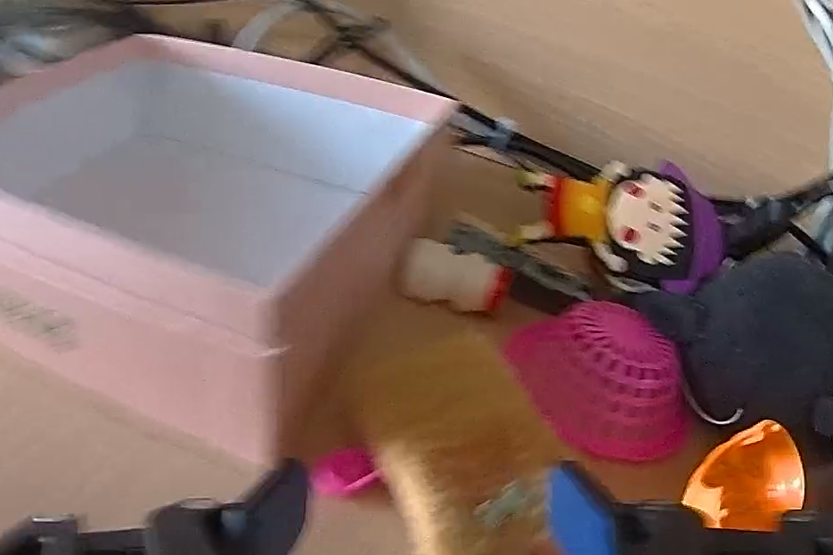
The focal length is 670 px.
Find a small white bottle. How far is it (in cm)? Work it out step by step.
Pixel: (453, 277)
Edges: (444, 305), (459, 253)
Span in pixels = √((459 - 444)² + (305 - 253)²) = 54 px
Actual span ≈ 2.2 cm
Distance = focal length × actual span / span in pixels = 670 × 2.2 / 54 = 27.3 cm
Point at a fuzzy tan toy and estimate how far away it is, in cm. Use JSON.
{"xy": [453, 420], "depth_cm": 18.1}
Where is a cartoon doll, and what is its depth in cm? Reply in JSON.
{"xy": [640, 224], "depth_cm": 27.1}
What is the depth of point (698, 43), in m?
0.33
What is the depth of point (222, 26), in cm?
42.8
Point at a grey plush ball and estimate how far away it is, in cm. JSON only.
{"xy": [773, 330], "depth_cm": 21.8}
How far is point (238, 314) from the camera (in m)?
0.16
